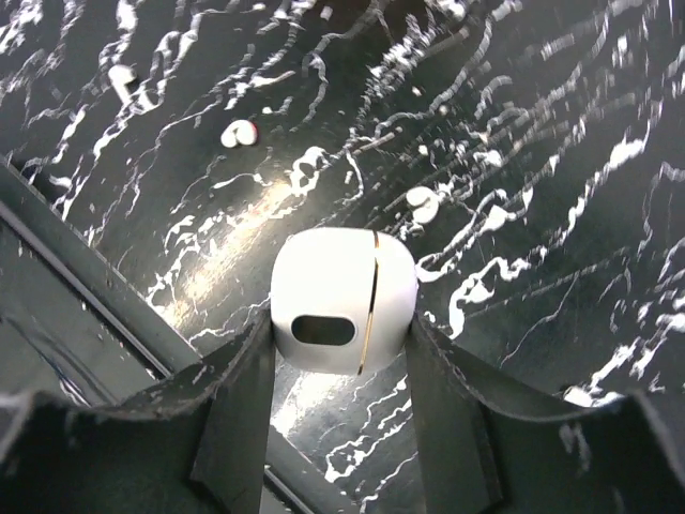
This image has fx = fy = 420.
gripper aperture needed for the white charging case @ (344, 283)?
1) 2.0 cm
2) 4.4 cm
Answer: 2
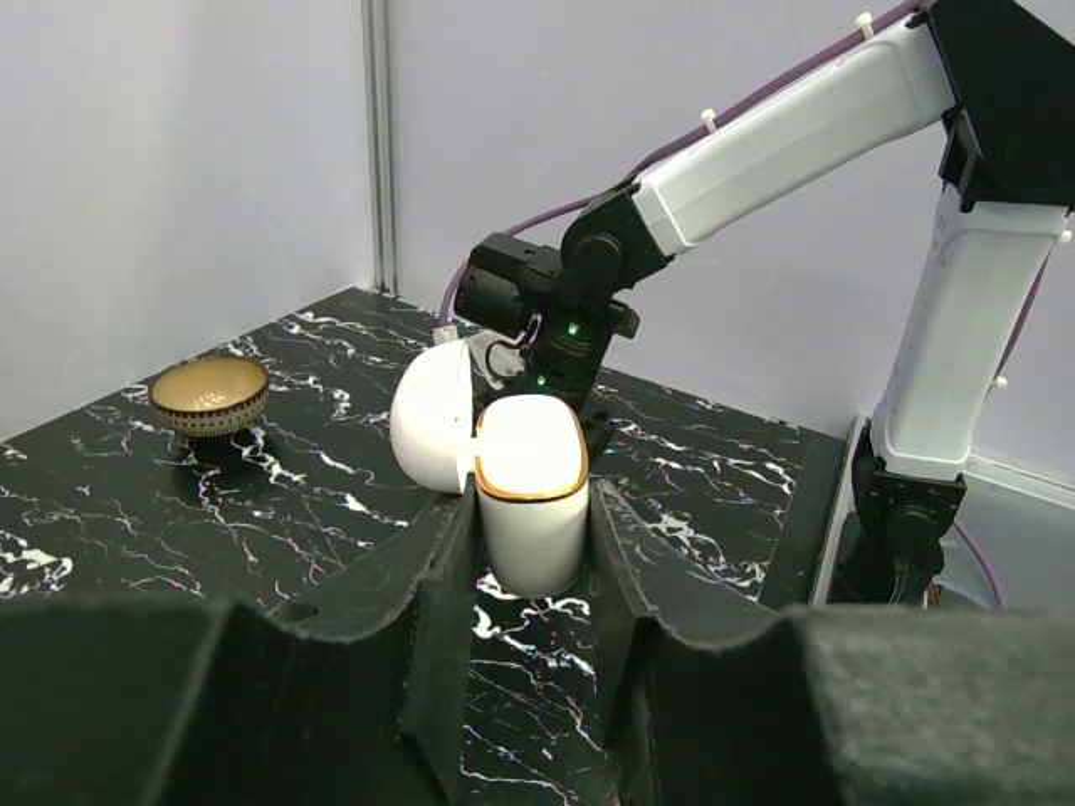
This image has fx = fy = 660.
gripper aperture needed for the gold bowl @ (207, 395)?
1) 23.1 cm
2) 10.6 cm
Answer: 2
